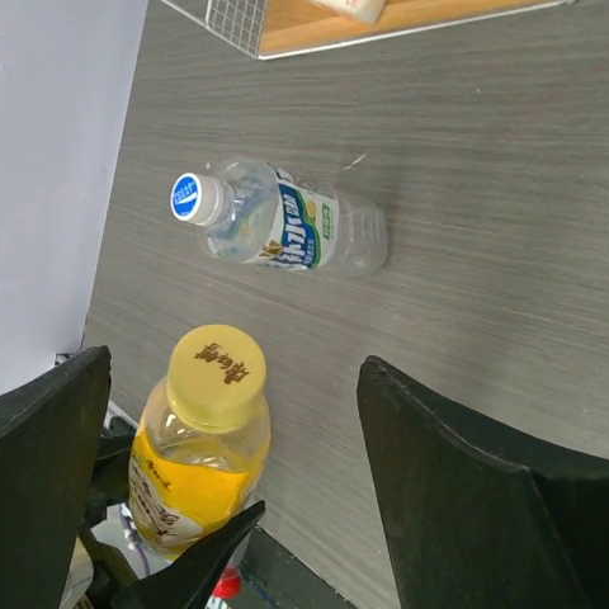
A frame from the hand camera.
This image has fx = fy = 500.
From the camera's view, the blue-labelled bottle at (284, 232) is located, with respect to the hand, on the right.
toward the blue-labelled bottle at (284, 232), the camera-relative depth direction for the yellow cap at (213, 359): farther
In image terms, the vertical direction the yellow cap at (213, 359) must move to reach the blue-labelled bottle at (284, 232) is up.
